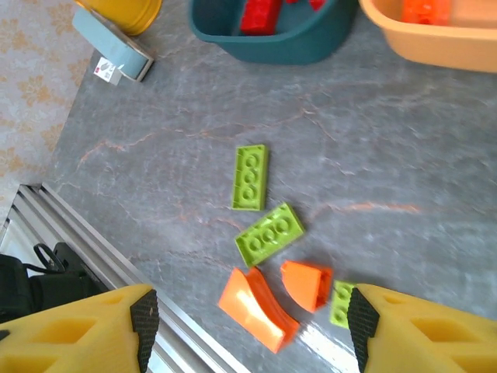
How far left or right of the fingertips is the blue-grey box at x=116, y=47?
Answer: left by 179 mm
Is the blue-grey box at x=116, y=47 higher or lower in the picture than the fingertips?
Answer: higher
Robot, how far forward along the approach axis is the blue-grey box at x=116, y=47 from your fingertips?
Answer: 369 mm
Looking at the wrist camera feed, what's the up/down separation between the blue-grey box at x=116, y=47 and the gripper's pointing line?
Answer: up by 60 mm
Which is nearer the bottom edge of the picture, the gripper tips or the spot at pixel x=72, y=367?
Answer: the spot at pixel x=72, y=367
